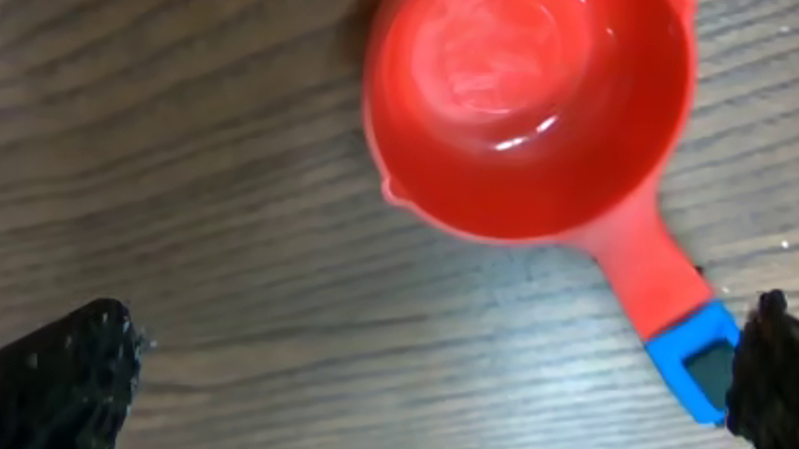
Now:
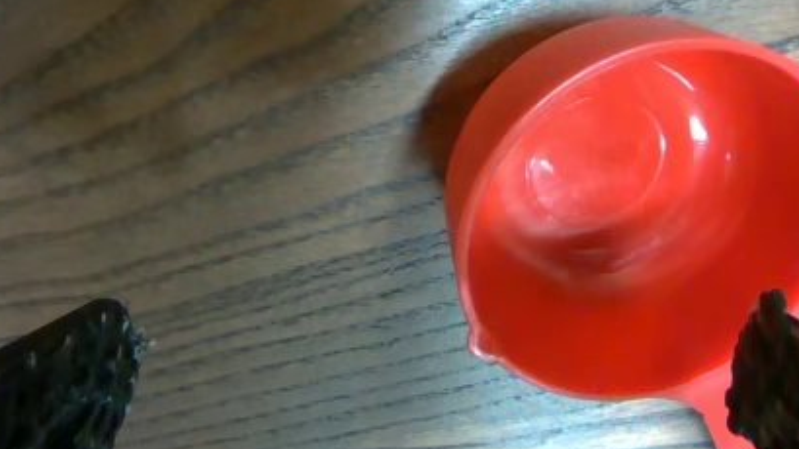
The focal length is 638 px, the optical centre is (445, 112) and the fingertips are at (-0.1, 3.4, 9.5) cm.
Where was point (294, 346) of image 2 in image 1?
[256, 230]
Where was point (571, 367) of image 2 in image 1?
[483, 219]
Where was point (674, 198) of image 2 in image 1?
[572, 81]
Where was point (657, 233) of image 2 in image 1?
[559, 112]
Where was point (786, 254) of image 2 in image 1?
[655, 116]
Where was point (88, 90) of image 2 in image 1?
[70, 10]
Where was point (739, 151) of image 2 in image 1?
[612, 28]
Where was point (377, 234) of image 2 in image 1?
[319, 129]
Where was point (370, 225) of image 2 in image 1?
[312, 121]
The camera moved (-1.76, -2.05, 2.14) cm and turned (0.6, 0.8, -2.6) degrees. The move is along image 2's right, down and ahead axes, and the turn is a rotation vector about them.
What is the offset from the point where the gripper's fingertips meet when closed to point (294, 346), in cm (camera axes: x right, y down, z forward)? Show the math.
Same point in image 1: (256, 230)
Lens distortion: small
Without the rotation = (256, 230) rotated by (-0.6, -0.8, 2.6) degrees = (241, 228)
Parallax in y = 228 - 346 = -118 px
Pixels from centre = 228 - 112 = 116 px
Depth = (focal length × move down - pixels from centre × move ahead) / parallax = (638 × (-2.05) - 116 × 2.14) / (-118) = (-1307.9 - 248.24) / (-118) = -1556.14 / (-118) = 13.2 cm
Right of the camera = (x - centre x) × depth / focal length = (294 - 445) × 13.2 / 638 = -3.1 cm
Down from the camera = (y - centre y) × depth / focal length = (346 - 112) × 13.2 / 638 = 4.8 cm
From the fingertips = (right, down, depth) - fingertips = (-3.1, 4.8, 13.2) - (-0.1, 3.4, 9.5) = (-3.0, 1.4, 3.7) cm
If I closed now, would that point be between the fingertips? no
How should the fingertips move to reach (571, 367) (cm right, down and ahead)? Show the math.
Same point in image 1: (483, 219)
Lens distortion: small
Without the rotation = (483, 219) rotated by (-0.6, -0.8, 2.6) degrees = (469, 227)
Parallax in y = 227 - 367 = -140 px
Pixels from centre = 227 - 112 = 115 px
Depth = (focal length × move down - pixels from centre × move ahead) / parallax = (638 × (-2.05) - 115 × 2.14) / (-140) = (-1307.9 - 246.1) / (-140) = -1554 / (-140) = 11.1 cm
Right of the camera = (x - centre x) × depth / focal length = (571 - 445) × 11.1 / 638 = 2.2 cm
Down from the camera = (y - centre y) × depth / focal length = (367 - 112) × 11.1 / 638 = 4.4 cm
From the fingertips = (right, down, depth) - fingertips = (2.2, 4.4, 11.1) - (-0.1, 3.4, 9.5) = (2.3, 1.0, 1.6) cm
If I closed now, would that point be between the fingertips? maybe
